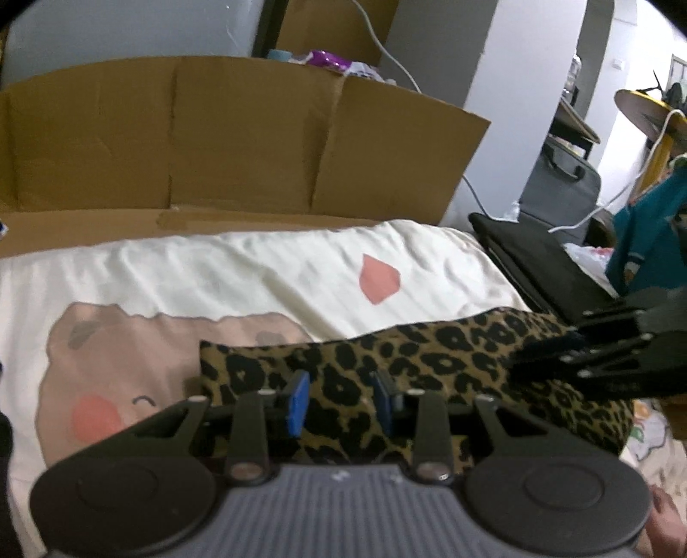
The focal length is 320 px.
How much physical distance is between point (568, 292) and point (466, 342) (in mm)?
288

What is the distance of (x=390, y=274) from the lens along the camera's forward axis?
0.361m

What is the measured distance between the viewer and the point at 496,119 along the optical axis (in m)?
0.436

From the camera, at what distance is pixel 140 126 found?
31.5 centimetres

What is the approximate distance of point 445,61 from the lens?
0.422m

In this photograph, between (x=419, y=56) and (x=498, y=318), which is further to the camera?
(x=419, y=56)

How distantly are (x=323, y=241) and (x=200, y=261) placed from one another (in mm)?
149

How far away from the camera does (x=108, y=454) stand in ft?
0.180

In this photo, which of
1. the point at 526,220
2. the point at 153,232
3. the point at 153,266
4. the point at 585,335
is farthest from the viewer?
the point at 526,220

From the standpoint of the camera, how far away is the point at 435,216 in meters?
0.520

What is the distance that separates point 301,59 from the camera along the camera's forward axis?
0.361 m

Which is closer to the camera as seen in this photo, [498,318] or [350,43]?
[498,318]

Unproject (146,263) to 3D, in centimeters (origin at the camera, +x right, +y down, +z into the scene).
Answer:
(-18.6, -3.6, 26.4)

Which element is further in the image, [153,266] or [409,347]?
[153,266]

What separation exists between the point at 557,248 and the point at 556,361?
0.438 metres

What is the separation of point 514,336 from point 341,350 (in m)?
0.154

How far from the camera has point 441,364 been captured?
0.209 meters

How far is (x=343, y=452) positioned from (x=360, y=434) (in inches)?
0.58

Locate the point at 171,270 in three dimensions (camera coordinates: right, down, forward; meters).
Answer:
(-0.158, -0.029, 0.268)

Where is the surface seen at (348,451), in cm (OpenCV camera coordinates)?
(0.5, 8.4, 16.4)

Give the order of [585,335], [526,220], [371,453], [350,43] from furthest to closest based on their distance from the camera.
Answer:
[526,220], [350,43], [585,335], [371,453]

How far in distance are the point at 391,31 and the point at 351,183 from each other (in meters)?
0.487

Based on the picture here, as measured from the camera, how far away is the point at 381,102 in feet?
1.175
